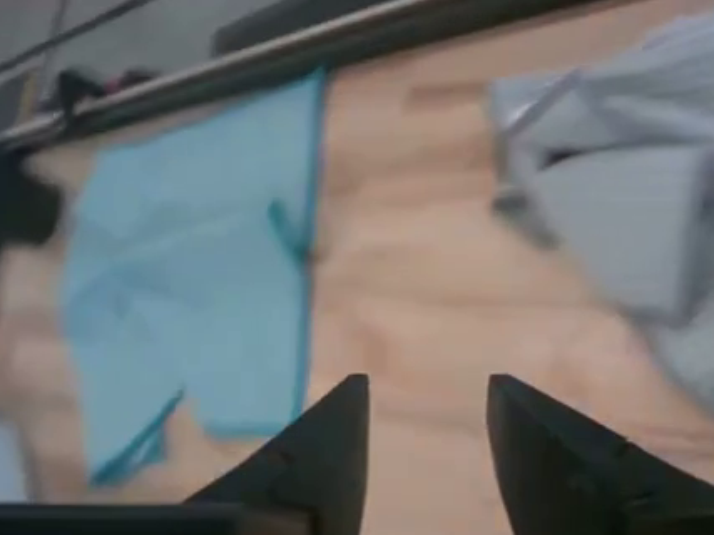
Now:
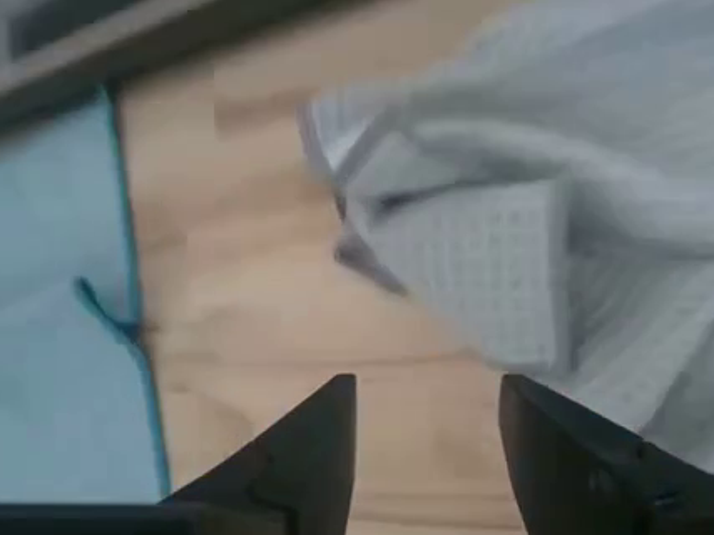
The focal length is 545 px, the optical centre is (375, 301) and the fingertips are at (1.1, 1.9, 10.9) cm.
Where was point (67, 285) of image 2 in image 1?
[262, 206]
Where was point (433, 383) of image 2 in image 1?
[556, 319]
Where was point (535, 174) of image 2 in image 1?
[682, 145]
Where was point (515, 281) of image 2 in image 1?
[650, 228]
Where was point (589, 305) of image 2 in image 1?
[712, 258]
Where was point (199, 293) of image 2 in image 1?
[363, 232]
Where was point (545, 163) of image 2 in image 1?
[692, 136]
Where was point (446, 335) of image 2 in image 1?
[574, 279]
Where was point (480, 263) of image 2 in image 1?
[623, 209]
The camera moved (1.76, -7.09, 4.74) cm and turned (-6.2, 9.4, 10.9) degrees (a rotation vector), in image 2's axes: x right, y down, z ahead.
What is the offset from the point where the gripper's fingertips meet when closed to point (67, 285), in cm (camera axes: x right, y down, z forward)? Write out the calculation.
In image 1: (262, 206)
Lens distortion: small
With the camera's turn undone = (262, 206) rotated by (6.2, -9.4, -10.9) degrees = (138, 171)
Shift in y = 171 - 285 = -114 px
Pixels from centre = 171 - 301 = -130 px
Depth = (focal length × move down - pixels from centre × move ahead) / shift = (545 × (-7.09) - (-130) × 4.74) / (-114) = (-3864.05 - (-616.2)) / (-114) = -3247.85 / (-114) = 28.5 cm
Right of the camera ≈ -16.3 cm
Down from the camera ≈ -0.9 cm
Offset = (right, down, depth) - fingertips = (-16.3, -0.9, 28.5) - (1.1, 1.9, 10.9) = (-17.4, -2.8, 17.6) cm
Between the fingers? no
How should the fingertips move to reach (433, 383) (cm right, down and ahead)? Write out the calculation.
In image 1: (556, 319)
Lens distortion: small
With the camera's turn undone = (556, 319) rotated by (6.2, -9.4, -10.9) degrees = (457, 235)
Shift in y = 235 - 383 = -148 px
Pixels from centre = 235 - 301 = -66 px
Depth = (focal length × move down - pixels from centre × move ahead) / shift = (545 × (-7.09) - (-66) × 4.74) / (-148) = (-3864.05 - (-312.84)) / (-148) = -3551.21 / (-148) = 24.0 cm
Right of the camera = (x - centre x) × depth / focal length = (433 - 375) × 24.0 / 545 = 2.6 cm
Down from the camera = (y - centre y) × depth / focal length = (383 - 301) × 24.0 / 545 = 3.6 cm
Offset = (right, down, depth) - fingertips = (2.6, 3.6, 24.0) - (1.1, 1.9, 10.9) = (1.5, 1.7, 13.1) cm
Between the fingers? no
